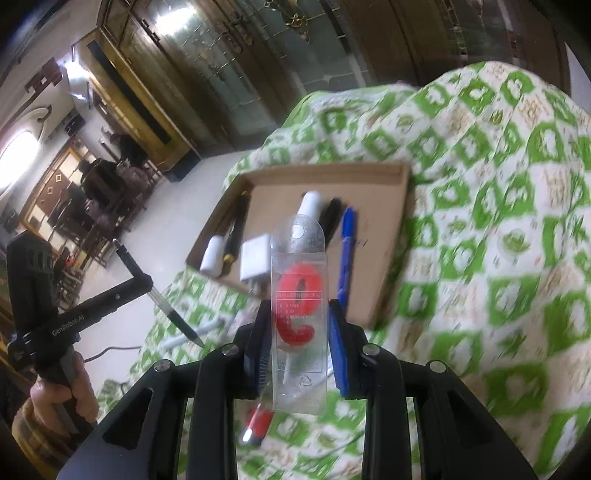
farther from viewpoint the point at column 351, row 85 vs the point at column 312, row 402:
The point at column 351, row 85.
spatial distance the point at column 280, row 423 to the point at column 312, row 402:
12.4 centimeters.
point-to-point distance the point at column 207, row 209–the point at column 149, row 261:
70.6 centimeters.
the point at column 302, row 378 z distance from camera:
11.2 centimeters.
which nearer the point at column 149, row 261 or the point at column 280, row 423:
The point at column 280, row 423.
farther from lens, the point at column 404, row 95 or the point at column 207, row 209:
The point at column 207, row 209.
